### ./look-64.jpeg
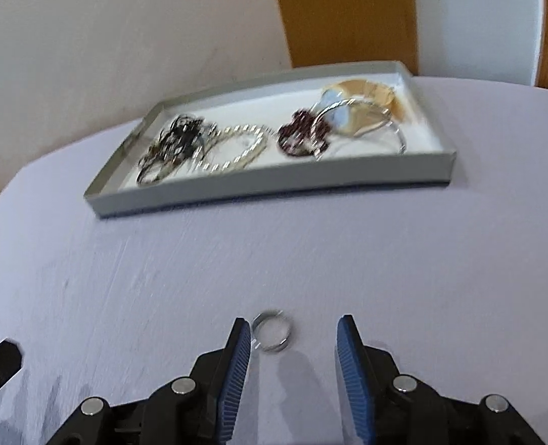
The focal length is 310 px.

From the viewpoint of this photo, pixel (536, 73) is 11.5 in away.
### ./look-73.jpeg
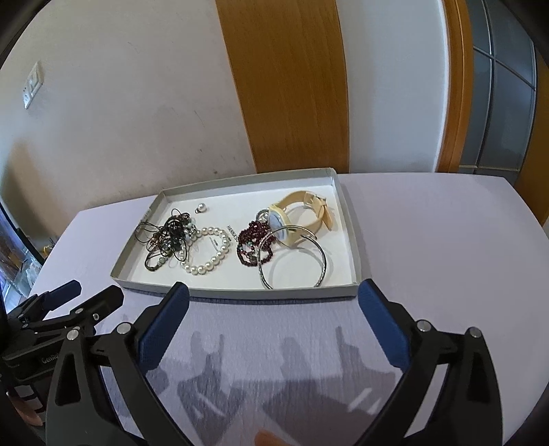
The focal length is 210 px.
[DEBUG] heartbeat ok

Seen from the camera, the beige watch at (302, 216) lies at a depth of 10.9 in.
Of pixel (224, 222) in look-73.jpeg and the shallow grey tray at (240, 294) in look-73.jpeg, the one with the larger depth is pixel (224, 222) in look-73.jpeg.
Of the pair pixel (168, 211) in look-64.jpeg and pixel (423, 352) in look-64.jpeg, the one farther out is pixel (168, 211) in look-64.jpeg.
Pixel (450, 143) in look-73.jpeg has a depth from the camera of 11.0 in.
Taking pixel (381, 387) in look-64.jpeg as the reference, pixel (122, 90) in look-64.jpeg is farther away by 13.8 in.
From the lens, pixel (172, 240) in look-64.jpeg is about 8.3 in away.
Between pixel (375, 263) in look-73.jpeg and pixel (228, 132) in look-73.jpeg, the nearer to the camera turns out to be pixel (375, 263) in look-73.jpeg.
